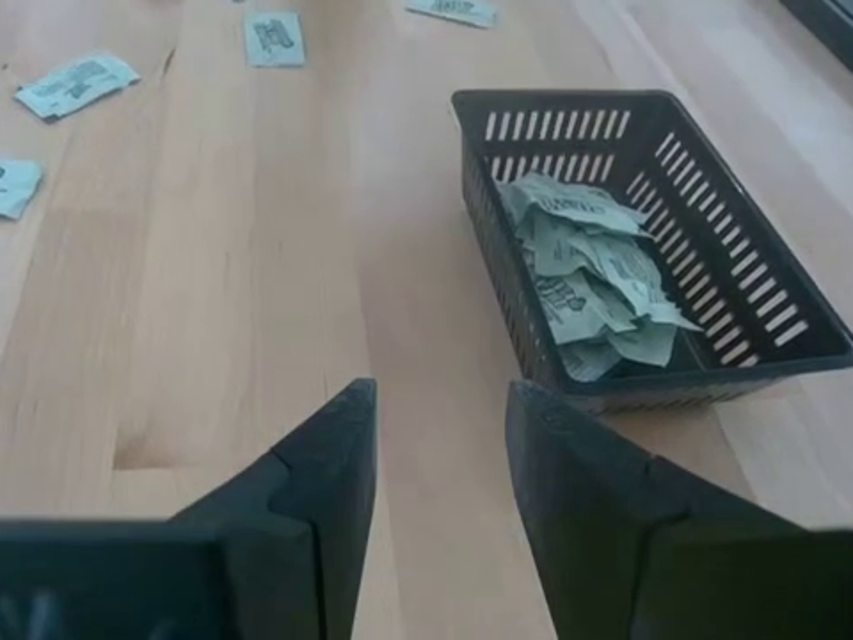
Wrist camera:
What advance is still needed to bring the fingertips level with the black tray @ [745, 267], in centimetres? 13.0 centimetres.
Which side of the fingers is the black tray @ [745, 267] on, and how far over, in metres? Right 0.134 metres.
